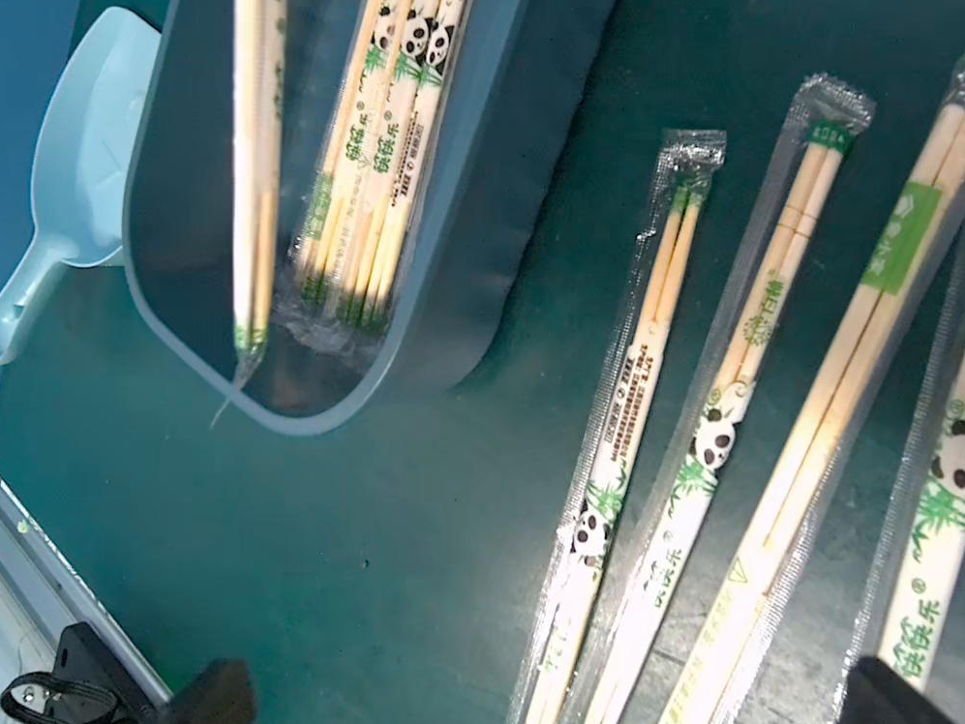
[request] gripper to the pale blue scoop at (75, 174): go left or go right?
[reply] Left.
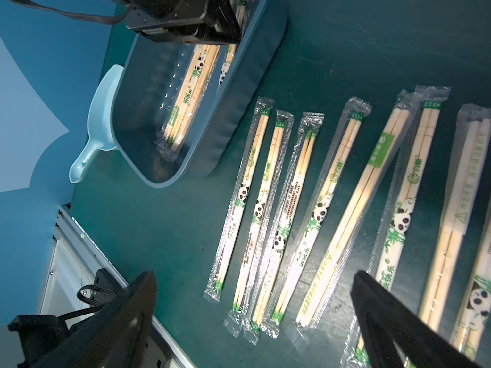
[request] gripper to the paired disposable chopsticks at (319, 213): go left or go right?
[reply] Right.
